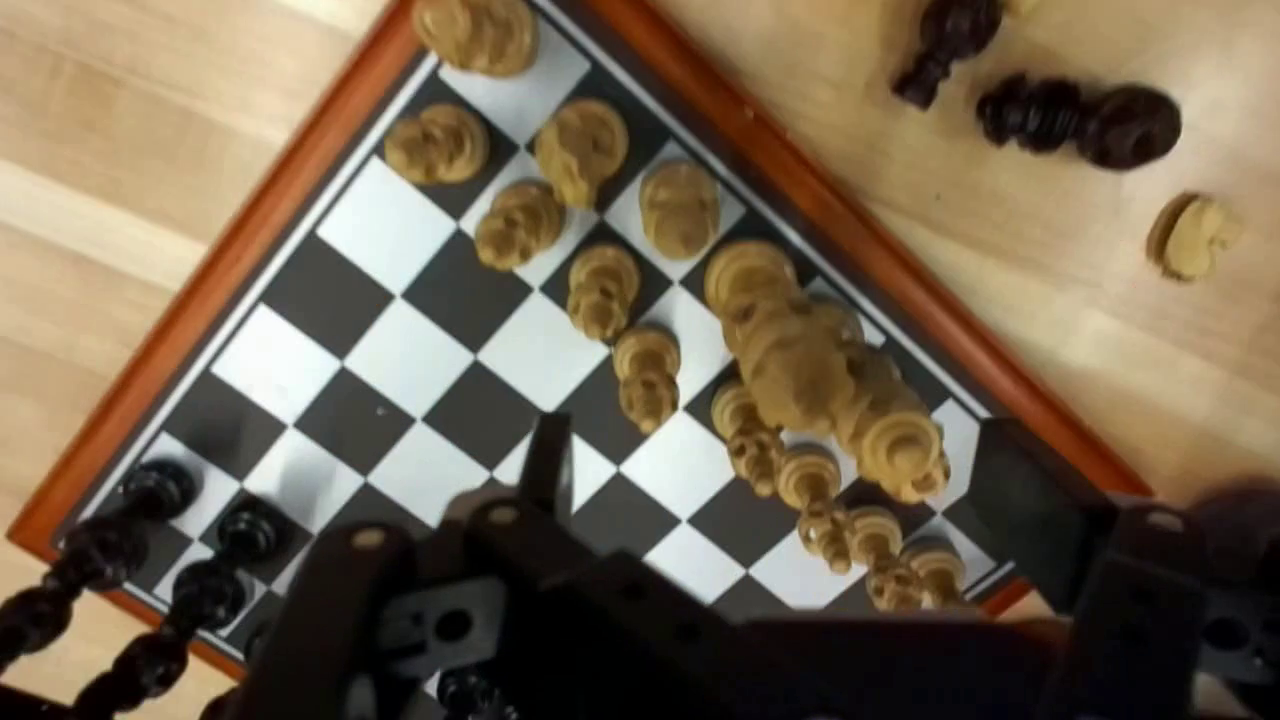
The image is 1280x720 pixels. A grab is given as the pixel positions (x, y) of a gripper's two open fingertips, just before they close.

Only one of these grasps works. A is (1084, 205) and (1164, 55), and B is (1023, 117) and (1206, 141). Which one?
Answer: A

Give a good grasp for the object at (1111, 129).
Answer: [[1043, 183], [1085, 54]]

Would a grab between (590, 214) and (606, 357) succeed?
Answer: Yes

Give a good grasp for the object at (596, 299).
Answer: [[545, 289], [655, 279]]

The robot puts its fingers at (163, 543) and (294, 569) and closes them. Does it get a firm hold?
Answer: Yes

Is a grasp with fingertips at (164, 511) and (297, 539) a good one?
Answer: No

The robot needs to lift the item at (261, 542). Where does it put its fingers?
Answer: [[186, 527], [270, 589]]

